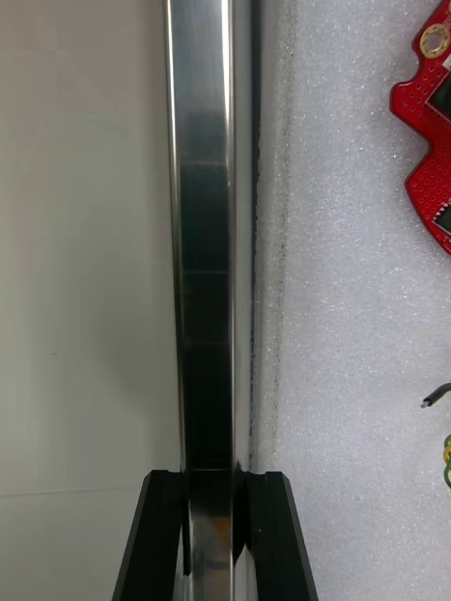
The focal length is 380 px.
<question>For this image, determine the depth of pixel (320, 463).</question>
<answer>Estimated at 5.1 inches.</answer>
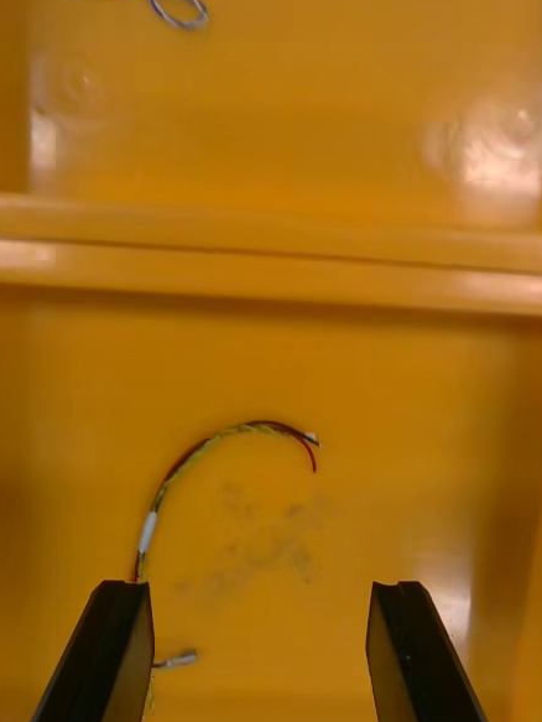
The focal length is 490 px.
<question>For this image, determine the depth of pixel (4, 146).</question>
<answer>Estimated at 8.7 inches.</answer>
